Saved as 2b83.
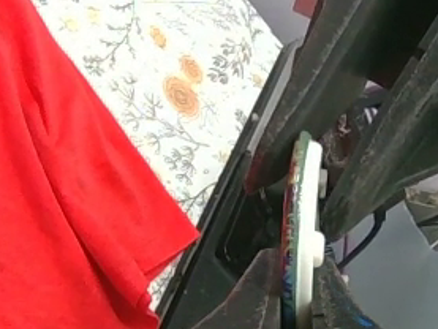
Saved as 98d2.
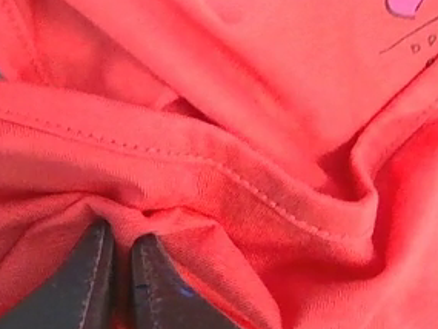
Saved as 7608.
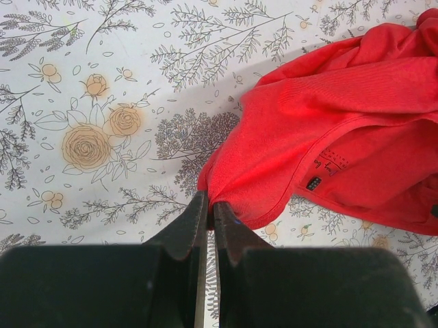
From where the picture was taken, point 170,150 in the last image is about 26 centimetres away.
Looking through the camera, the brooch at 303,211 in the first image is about 11 centimetres away.
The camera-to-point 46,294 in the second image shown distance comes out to 10 centimetres.
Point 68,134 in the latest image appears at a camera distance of 23 centimetres.
